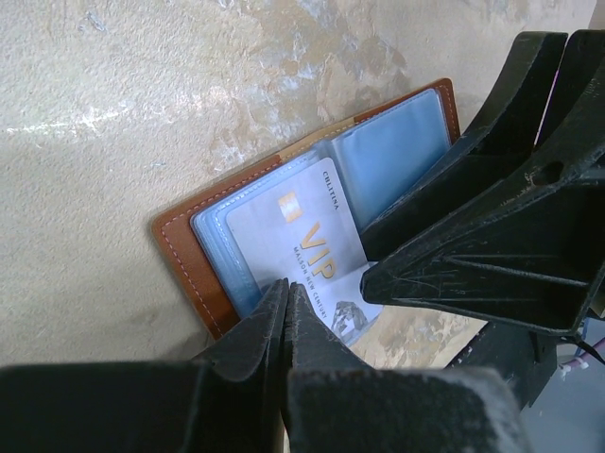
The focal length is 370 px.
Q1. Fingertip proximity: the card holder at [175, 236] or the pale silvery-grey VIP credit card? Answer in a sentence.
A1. Measured against the card holder at [175, 236] and the pale silvery-grey VIP credit card, the gripper tips sit closer to the pale silvery-grey VIP credit card.

